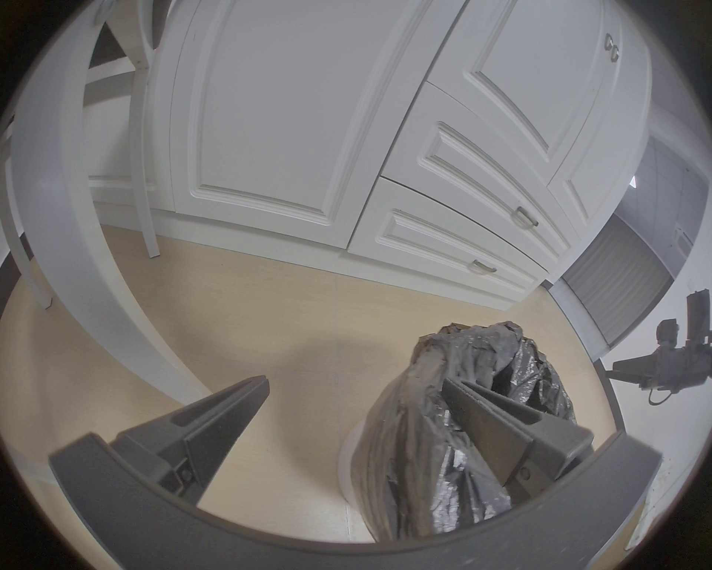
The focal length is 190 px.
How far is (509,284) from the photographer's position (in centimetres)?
58.2

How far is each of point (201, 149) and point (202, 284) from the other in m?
0.26

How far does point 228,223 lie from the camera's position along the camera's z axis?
36.2 centimetres

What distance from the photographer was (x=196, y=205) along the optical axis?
12.20 inches

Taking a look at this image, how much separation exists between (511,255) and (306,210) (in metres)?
0.59

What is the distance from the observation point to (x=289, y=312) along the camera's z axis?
372mm

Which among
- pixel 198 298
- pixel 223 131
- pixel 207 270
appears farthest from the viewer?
pixel 207 270

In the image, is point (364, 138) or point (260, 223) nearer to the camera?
point (364, 138)

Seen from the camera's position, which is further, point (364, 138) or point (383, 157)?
point (383, 157)

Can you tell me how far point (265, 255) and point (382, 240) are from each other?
281 mm

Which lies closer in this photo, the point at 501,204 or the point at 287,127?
the point at 287,127

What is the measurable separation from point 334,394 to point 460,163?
0.47m

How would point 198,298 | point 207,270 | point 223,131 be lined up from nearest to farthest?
1. point 223,131
2. point 198,298
3. point 207,270

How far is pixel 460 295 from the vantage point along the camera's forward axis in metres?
0.61

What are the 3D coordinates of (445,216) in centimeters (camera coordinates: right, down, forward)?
(20.0, -15.2, 38.5)

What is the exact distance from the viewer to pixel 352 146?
0.913 ft

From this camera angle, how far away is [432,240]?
1.402ft

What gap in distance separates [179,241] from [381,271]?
0.53 metres

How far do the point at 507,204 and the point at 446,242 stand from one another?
0.18m

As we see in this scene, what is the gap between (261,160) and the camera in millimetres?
278

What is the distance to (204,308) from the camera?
0.30 meters

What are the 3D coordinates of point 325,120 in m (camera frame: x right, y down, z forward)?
(-0.046, -0.262, 0.243)

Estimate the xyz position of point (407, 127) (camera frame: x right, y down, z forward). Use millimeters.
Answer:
(88, -261, 256)
